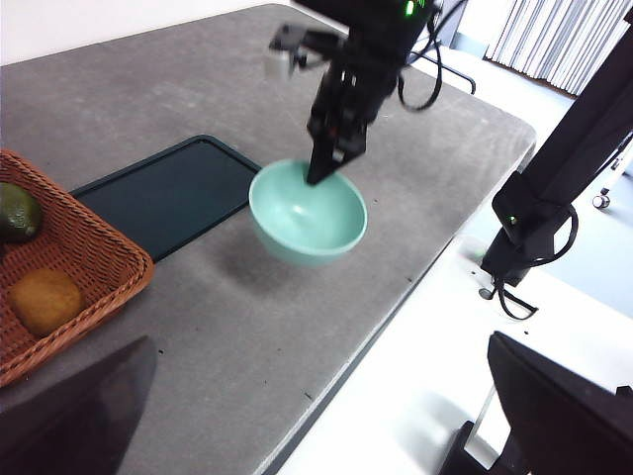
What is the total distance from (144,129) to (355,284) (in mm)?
433

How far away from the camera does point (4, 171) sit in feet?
1.77

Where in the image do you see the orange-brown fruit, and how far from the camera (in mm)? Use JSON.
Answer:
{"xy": [45, 301], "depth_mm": 420}

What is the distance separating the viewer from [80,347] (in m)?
0.45

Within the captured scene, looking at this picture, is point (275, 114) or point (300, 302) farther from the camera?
point (275, 114)

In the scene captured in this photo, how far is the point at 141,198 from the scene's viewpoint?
0.61m

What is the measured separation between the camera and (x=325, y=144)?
0.49 m

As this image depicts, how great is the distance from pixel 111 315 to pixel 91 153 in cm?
30.0

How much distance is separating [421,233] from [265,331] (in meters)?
0.30

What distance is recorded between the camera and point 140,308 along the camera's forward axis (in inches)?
19.55

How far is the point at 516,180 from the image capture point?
1.843ft

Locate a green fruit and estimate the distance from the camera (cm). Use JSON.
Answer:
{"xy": [17, 212], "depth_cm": 48.5}

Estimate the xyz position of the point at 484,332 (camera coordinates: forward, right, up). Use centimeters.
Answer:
(56.2, 20.0, -11.9)

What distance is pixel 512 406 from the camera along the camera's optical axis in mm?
107

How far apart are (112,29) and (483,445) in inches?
38.62

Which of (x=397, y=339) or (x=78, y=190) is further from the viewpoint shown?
(x=78, y=190)

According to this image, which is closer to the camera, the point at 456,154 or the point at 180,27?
the point at 456,154

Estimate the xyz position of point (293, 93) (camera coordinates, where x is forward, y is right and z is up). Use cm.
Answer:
(91.1, -6.2, 29.3)

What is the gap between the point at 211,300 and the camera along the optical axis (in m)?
0.52
